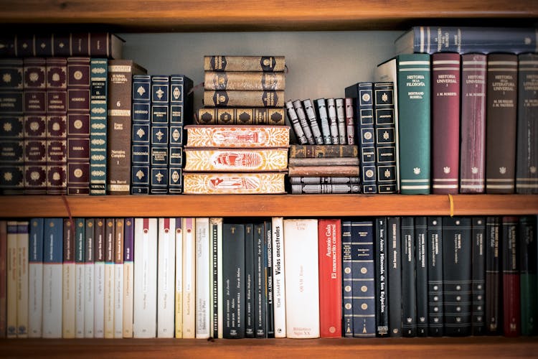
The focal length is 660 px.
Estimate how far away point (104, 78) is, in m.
1.20
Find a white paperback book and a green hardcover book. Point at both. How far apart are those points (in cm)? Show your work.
White paperback book: at (302, 278), depth: about 120.2 cm
Green hardcover book: at (414, 123), depth: about 118.6 cm
Difference in the image plane: about 34.3 cm
Depth difference = 120.2 - 118.6 = 1.6 cm
Total distance = sqrt(difference in the image plane^2 + depth difference^2) = sqrt(34.3^2 + 1.6^2) = 34.3 cm
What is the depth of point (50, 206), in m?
1.18
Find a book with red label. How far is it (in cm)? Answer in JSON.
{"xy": [445, 123], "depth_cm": 118.3}
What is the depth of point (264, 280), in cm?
120.0
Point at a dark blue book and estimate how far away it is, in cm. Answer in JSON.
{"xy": [140, 135], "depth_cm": 120.8}
